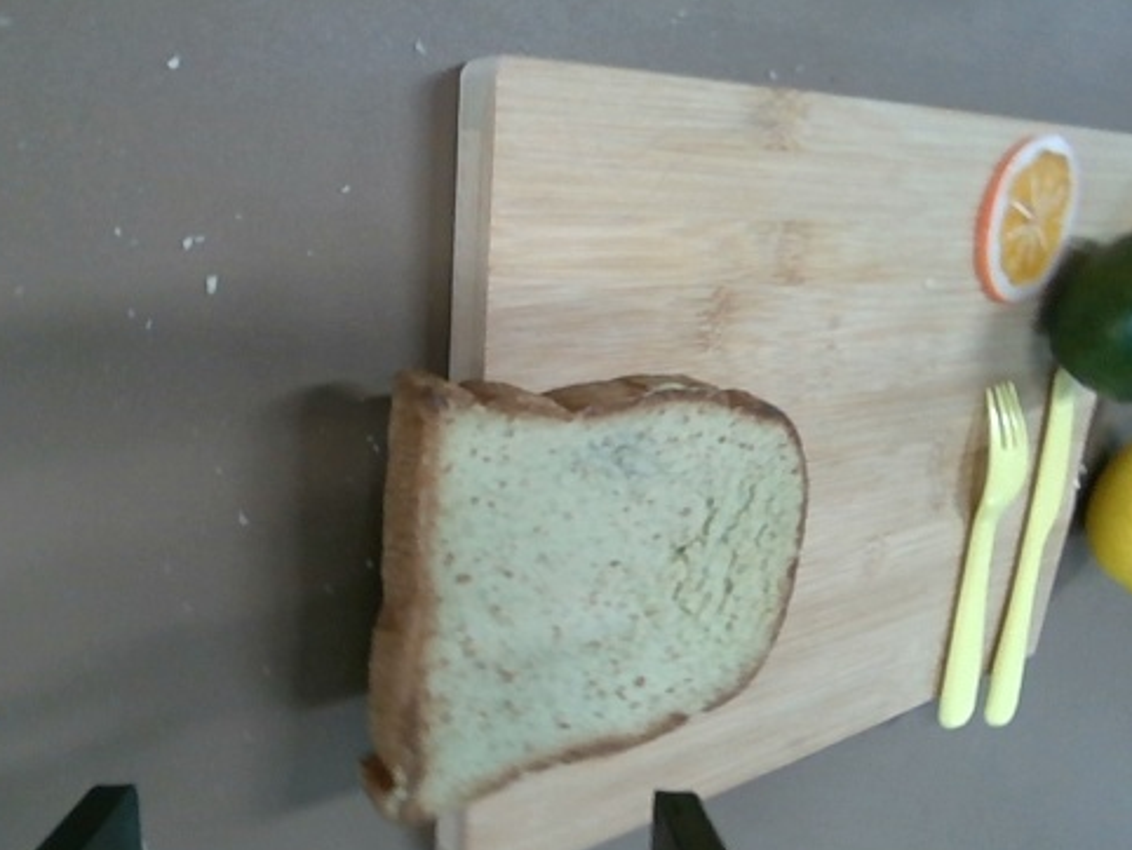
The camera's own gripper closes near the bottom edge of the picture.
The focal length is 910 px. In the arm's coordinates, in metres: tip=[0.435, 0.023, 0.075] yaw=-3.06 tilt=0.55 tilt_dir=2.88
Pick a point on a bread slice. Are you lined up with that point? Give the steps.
Bread slice: at (595, 538)
Spot straight below the gripper: (253, 638)
Error right in the image ~ 0.084 m
Error up in the image ~ 0.021 m
Image right, in the arm's axes = (cos(yaw), sin(yaw)) = (cos(-3.06), sin(-3.06)) = (-0.997, -0.082)
Image up, in the arm's axes = (-sin(yaw), cos(yaw)) = (0.082, -0.997)
Move = error right * image right + error up * image up = 0.084 * (-0.997, -0.082) + 0.021 * (0.082, -0.997) = (-0.082, -0.028) m
Target = tip + move = (0.435, 0.023) + (-0.082, -0.028) = (0.353, -0.005) m
Length of the move = sqrt((-0.082)**2 + (-0.028)**2) = 0.087 m
Lined up (within 0.02 m)? 0.087 >= 0.02, so no
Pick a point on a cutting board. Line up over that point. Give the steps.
Cutting board: at (769, 240)
Spot straight below the gripper: (253, 638)
Error right in the image ~ 0.158 m
Error up in the image ~ 0.095 m
Image right, in the arm's axes = (cos(yaw), sin(yaw)) = (cos(-3.06), sin(-3.06)) = (-0.997, -0.082)
Image up, in the arm's axes = (-sin(yaw), cos(yaw)) = (0.082, -0.997)
Move = error right * image right + error up * image up = 0.158 * (-0.997, -0.082) + 0.095 * (0.082, -0.997) = (-0.150, -0.108) m
Target = tip + move = (0.435, 0.023) + (-0.150, -0.108) = (0.285, -0.085) m
Length of the move = sqrt((-0.150)**2 + (-0.108)**2) = 0.185 m
Lined up already (within 0.02 m)? 0.185 >= 0.02, so no
